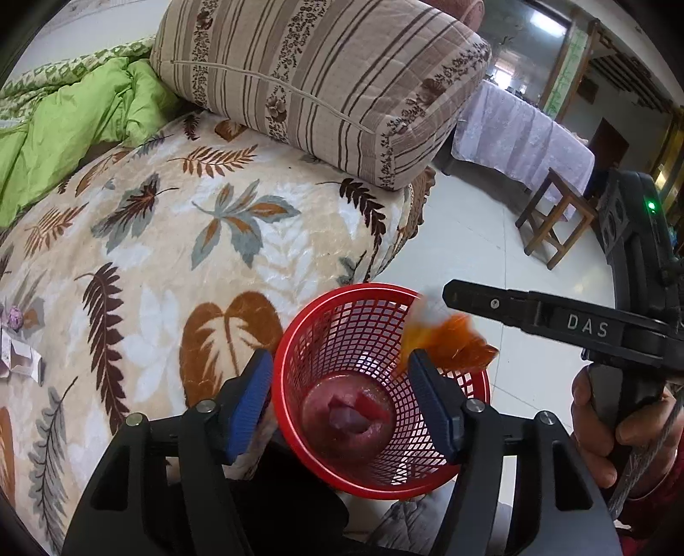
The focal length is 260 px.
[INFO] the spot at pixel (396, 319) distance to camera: 30.1 centimetres
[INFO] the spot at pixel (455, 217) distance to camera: 126.8 centimetres
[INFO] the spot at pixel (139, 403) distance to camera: 15.3 centimetres
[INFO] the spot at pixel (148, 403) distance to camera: 15.7 centimetres
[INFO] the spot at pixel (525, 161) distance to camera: 126.2 centimetres
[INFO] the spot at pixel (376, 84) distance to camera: 28.4 centimetres
